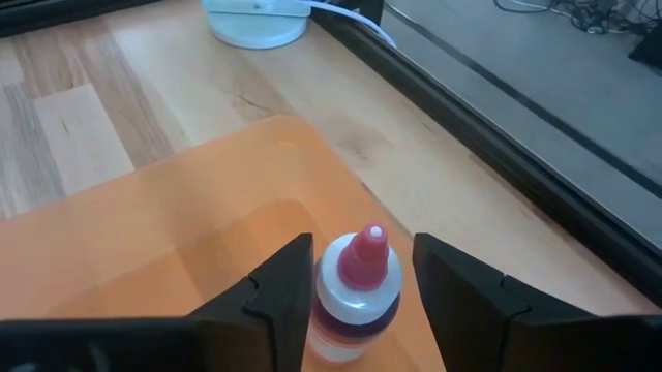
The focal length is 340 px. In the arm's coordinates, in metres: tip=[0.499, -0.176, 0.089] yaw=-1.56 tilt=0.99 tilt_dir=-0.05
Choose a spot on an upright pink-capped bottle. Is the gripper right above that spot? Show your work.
Upright pink-capped bottle: at (356, 287)
Going straight down, the gripper lands at: (364, 244)
Gap right in the picture ~ -0.002 m
Gap up in the picture ~ -0.014 m
Picture right, in the arm's axes = (cos(yaw), sin(yaw)) = (cos(-1.56), sin(-1.56)) = (0.011, -1.000)
Picture up, in the arm's axes = (-sin(yaw), cos(yaw)) = (1.000, 0.011)
Move = gap right * picture right + gap up * picture up = -0.002 * (0.011, -1.000) + (-0.014) * (1.000, 0.011) = (-0.014, 0.002) m
Goal = tip + move = (0.499, -0.176) + (-0.014, 0.002) = (0.485, -0.174) m
Length of the move = sqrt((-0.014)**2 + 0.002**2) = 0.014 m
Lined up (within 0.02 m)? 0.014 < 0.02, so yes
